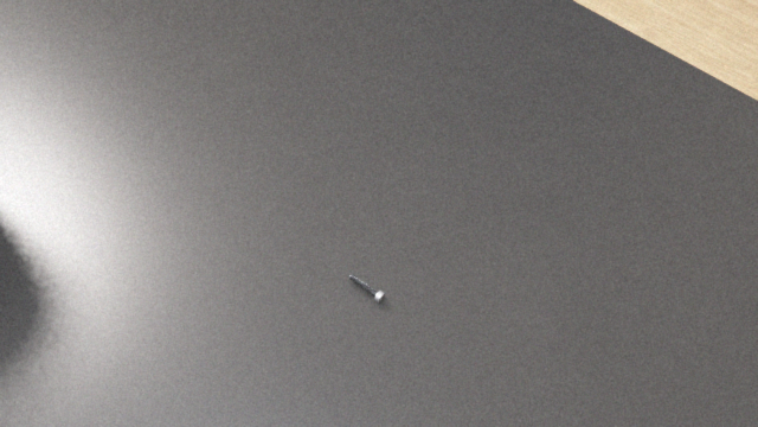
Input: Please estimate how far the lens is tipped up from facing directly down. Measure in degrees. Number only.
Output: 39
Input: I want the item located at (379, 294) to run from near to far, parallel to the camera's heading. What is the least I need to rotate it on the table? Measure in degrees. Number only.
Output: 55
